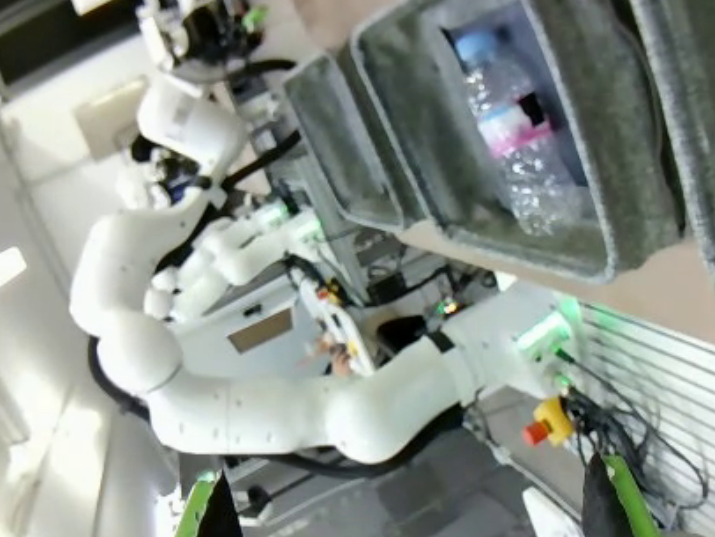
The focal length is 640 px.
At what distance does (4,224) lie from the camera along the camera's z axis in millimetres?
4716

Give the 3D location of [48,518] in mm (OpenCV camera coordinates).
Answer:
(-1598, 1242, 2850)

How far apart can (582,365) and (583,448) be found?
0.665 ft

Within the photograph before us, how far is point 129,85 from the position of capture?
549.5 cm

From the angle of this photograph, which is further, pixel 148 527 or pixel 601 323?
pixel 148 527

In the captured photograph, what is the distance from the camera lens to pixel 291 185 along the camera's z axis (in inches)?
94.11

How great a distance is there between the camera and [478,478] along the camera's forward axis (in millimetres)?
4323

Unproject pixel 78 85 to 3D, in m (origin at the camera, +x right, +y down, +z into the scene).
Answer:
(-2.579, -1.718, 5.415)

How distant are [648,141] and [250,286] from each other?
2.157 m

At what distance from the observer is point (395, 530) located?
13.557 feet

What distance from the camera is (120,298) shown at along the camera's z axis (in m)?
0.891

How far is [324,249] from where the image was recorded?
2.228 m

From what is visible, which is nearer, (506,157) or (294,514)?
(506,157)

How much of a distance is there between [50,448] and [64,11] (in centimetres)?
393.3

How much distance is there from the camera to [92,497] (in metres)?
3.543

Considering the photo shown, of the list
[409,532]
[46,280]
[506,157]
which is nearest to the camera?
[506,157]

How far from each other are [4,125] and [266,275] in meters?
4.278

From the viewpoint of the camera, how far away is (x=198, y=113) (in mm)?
976

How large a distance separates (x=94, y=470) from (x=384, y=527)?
6.620 feet

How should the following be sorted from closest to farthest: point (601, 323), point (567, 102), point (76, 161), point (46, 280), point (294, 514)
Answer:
1. point (567, 102)
2. point (601, 323)
3. point (294, 514)
4. point (46, 280)
5. point (76, 161)

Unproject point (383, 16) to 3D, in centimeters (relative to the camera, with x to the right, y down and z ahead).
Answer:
(1.9, -20.6, 49.9)

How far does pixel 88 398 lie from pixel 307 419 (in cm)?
419.3

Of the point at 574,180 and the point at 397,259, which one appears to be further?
the point at 397,259
